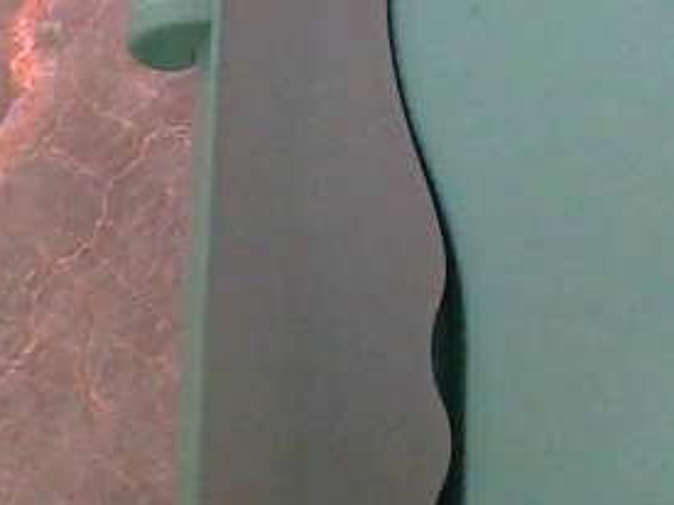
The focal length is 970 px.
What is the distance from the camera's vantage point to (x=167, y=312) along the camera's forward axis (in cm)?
23.9

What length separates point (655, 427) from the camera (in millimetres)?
88

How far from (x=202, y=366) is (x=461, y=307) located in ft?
0.079

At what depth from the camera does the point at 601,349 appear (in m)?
0.089

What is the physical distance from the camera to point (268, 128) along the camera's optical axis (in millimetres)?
89

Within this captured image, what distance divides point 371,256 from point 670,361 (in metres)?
0.030

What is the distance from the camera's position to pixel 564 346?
0.290 ft

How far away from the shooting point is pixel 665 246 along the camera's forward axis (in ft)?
0.296

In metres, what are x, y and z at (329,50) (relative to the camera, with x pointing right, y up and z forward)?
(0.000, 0.019, 0.090)

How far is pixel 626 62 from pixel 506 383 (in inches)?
1.31

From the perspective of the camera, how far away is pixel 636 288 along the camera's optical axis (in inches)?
3.52

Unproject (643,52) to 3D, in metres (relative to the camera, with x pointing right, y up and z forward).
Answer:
(0.030, 0.019, 0.093)

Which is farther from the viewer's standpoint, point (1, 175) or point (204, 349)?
point (1, 175)

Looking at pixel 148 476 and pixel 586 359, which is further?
pixel 148 476

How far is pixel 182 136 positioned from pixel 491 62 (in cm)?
16.3

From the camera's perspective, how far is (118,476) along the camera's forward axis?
0.232 meters

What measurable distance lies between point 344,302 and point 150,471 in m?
0.160

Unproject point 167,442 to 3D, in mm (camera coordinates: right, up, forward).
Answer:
(-40, -46, 233)

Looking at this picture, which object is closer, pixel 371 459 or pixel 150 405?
pixel 371 459

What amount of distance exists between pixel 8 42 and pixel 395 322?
19.0 centimetres

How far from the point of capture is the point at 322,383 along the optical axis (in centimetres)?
8.5
